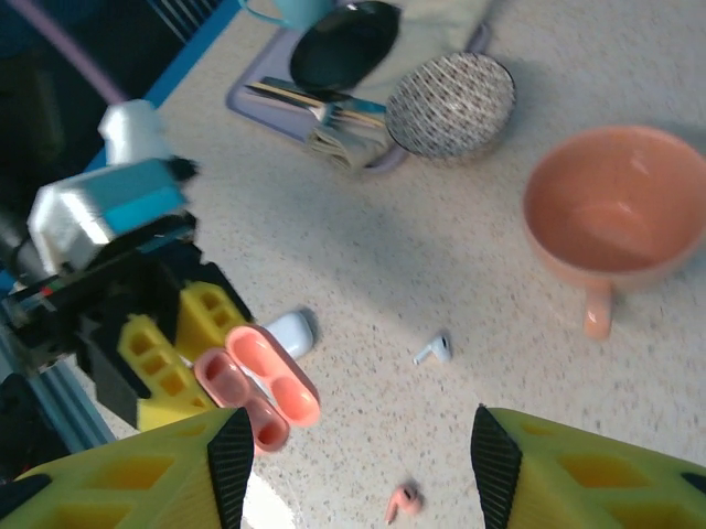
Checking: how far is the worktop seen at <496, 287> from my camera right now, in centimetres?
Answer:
37.0 cm
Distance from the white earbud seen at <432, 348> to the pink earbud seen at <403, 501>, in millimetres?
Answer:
118 mm
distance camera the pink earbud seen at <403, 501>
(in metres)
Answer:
0.322 m
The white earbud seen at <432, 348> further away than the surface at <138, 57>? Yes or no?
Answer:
no
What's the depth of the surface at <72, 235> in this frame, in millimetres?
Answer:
158 mm
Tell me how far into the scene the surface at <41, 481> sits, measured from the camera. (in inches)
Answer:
2.4 in
